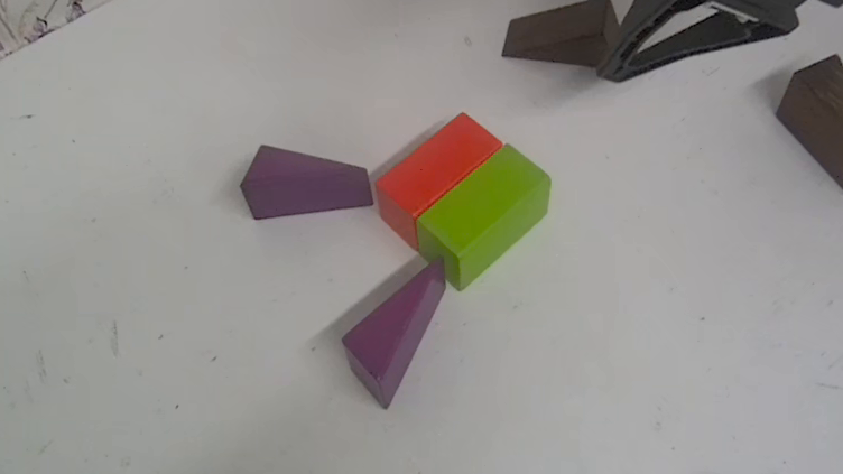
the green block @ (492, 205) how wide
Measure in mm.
Approximately 38 mm
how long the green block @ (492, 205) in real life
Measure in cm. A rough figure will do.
Approximately 6 cm
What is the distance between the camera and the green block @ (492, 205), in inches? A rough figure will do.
Approximately 14 in
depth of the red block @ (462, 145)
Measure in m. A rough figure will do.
Approximately 0.37 m
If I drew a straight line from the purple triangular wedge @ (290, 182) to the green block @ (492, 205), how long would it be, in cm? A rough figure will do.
Approximately 10 cm
